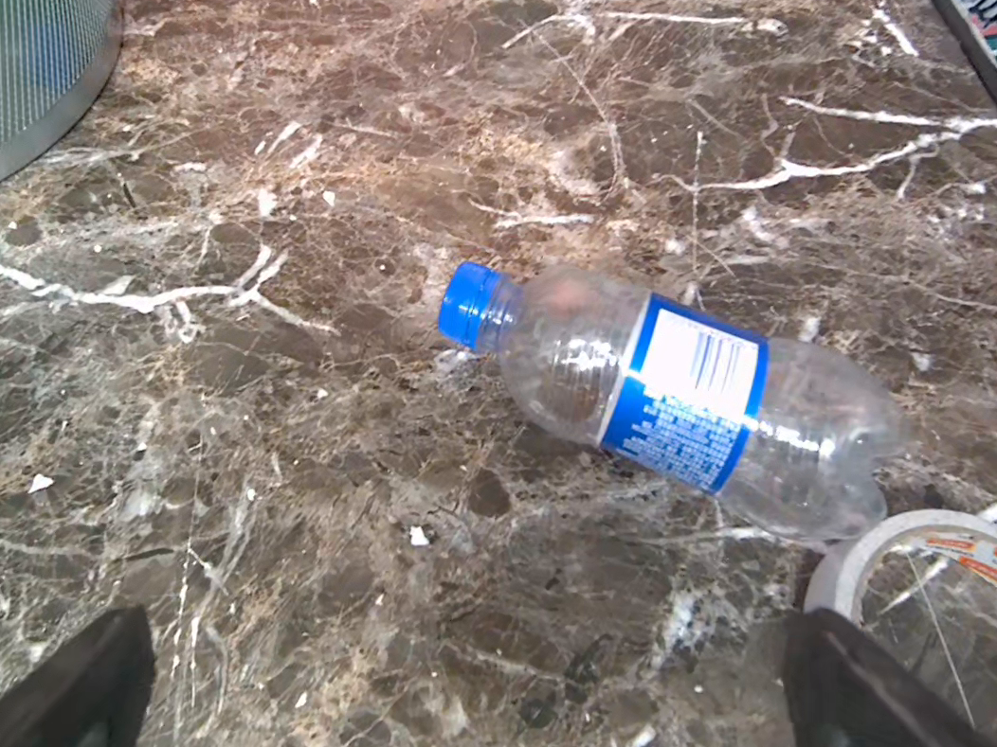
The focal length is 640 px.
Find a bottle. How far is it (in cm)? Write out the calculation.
Position in the image: (766, 419)
Opposite edges: (439, 320), (874, 465)
Size in the image = sqrt((874 - 439)^2 + (465 - 320)^2) = 459 px
True size: about 14.8 cm
Depth = focal length * true size / size in the image = 640 * 14.8 / 459 = 20.6 cm
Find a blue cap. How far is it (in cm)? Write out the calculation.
Position in the image: (468, 297)
Opposite edges: (451, 340), (482, 266)
Size in the image = sqrt((482 - 451)^2 + (340 - 266)^2) = 80 px
True size: about 2.9 cm
Depth = focal length * true size / size in the image = 640 * 2.9 / 80 = 23.2 cm
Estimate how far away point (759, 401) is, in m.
0.203
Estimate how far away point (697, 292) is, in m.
0.290
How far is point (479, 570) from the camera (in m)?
0.234
